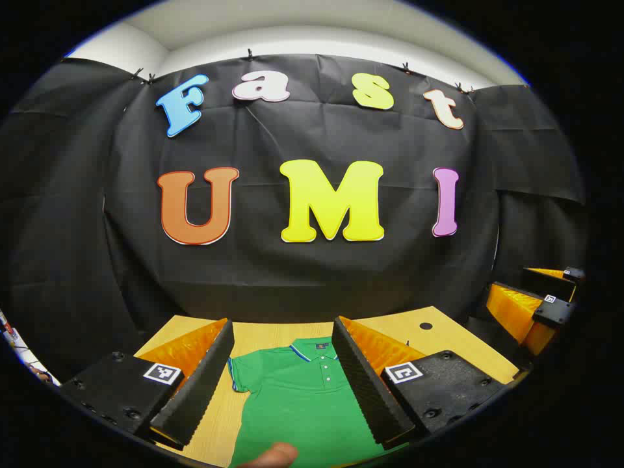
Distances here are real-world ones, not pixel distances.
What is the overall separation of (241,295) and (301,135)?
625mm

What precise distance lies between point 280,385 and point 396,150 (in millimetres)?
866

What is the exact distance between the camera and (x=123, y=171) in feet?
1.666

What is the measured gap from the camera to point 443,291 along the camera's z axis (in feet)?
2.326

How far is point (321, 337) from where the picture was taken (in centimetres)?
58.4

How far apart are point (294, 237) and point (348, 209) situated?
0.195m

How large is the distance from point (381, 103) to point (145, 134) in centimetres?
90.4

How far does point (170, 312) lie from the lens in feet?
1.986

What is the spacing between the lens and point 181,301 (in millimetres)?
603

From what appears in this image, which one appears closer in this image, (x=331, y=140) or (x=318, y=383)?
(x=318, y=383)

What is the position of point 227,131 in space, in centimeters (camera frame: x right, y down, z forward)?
(-27.0, -39.1, 57.2)

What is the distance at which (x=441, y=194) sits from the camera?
662 millimetres

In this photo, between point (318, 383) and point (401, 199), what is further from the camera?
point (401, 199)

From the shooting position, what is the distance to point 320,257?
648mm

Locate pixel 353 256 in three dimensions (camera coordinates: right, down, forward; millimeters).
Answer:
(134, 81, 659)

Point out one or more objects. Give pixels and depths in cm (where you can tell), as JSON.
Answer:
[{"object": "wooden table", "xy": [257, 335], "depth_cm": 58.2}, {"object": "green polo shirt", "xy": [296, 396]}]

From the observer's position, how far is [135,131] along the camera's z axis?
50.7 centimetres
